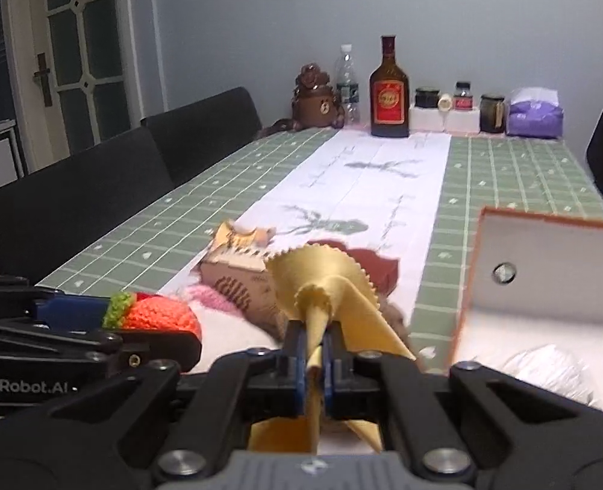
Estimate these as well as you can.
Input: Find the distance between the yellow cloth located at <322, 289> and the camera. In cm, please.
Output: It's 14.2 cm away.
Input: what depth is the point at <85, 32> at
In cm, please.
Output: Looks like 155.4 cm.
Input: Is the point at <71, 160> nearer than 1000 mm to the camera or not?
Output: yes
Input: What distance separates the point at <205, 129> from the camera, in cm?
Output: It's roughly 99.1 cm from the lens.
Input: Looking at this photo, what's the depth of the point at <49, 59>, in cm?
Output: I'd say 168.1 cm.
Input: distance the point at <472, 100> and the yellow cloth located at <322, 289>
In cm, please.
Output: About 111.8 cm.
